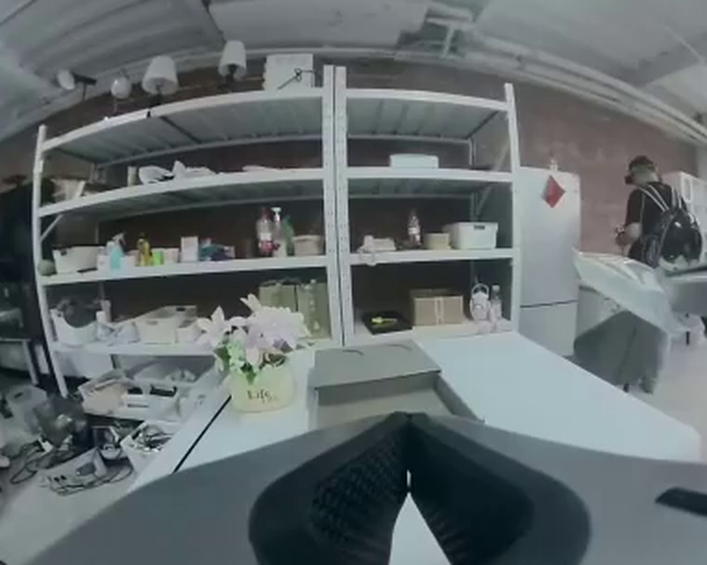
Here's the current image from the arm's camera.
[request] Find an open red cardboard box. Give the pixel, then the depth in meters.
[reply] There isn't an open red cardboard box in this view.
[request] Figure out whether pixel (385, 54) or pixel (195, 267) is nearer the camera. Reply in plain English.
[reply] Between pixel (195, 267) and pixel (385, 54), the lens is nearest to pixel (195, 267).
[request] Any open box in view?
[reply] yes
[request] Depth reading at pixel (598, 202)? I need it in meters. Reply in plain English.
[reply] By my estimate, pixel (598, 202) is 2.02 m from the camera.
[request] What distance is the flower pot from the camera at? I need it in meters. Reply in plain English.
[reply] Relative to the camera, the flower pot sits at a depth of 0.42 m.
